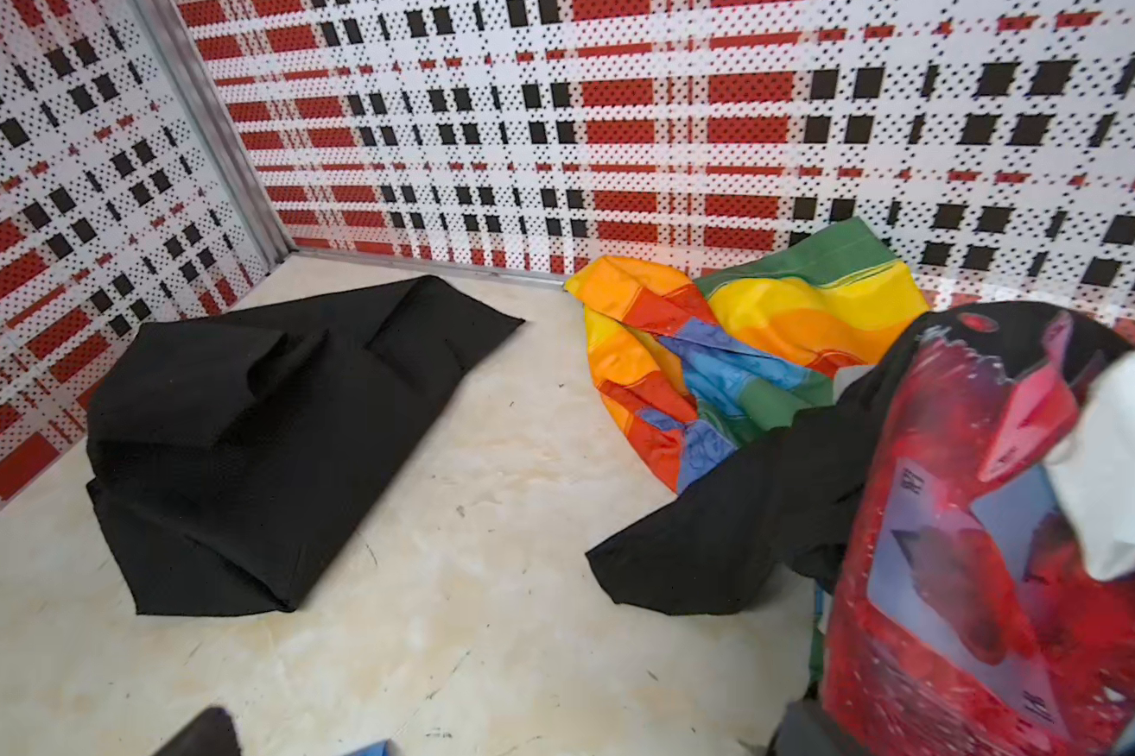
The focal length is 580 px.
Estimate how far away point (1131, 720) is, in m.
0.17
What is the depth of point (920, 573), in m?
0.18
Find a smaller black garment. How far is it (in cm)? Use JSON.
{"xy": [715, 545], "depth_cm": 37.0}
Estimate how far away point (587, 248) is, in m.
0.66
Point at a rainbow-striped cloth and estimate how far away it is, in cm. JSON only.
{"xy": [709, 355], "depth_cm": 47.0}
